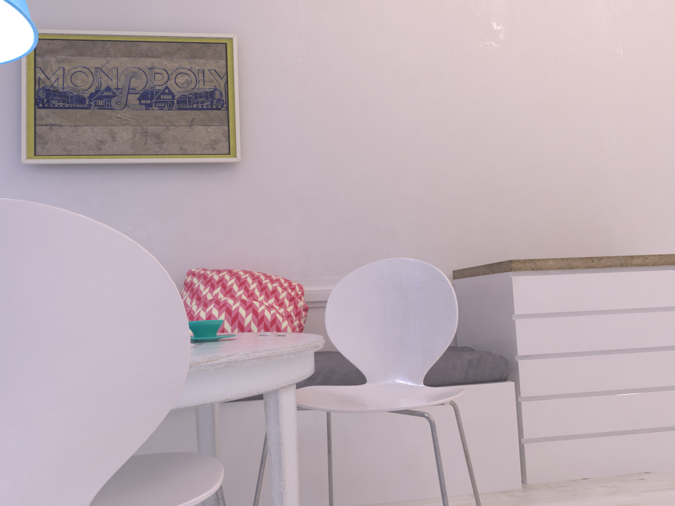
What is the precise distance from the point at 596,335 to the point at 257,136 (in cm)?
176

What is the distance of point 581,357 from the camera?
2.26 metres

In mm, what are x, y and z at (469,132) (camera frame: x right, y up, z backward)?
(685, 627, -3031)

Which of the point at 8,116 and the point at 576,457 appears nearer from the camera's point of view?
the point at 576,457

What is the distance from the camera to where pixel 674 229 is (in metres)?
3.16

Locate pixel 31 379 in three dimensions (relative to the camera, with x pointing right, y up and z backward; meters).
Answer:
(-0.36, -0.15, -0.68)

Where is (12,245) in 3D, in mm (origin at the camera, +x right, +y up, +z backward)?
(-379, 9, -683)

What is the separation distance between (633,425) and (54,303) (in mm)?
2249

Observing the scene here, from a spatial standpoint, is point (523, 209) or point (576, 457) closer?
point (576, 457)

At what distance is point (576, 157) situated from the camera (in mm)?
3108

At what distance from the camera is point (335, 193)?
114 inches

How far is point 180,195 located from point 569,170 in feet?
6.59

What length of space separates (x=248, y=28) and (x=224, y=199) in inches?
34.4

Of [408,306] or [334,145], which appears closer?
[408,306]

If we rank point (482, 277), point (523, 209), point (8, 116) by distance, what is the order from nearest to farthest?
point (482, 277) < point (8, 116) < point (523, 209)

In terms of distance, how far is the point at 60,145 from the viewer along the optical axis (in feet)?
8.71

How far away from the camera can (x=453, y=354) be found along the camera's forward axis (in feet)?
7.10

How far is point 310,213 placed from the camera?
2.86m

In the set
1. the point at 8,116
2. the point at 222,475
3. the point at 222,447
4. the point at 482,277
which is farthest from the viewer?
the point at 8,116

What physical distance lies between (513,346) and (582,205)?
120cm

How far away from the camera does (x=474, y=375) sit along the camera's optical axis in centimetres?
214

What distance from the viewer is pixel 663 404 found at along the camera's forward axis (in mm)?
2297

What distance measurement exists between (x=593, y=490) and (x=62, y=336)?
2002mm
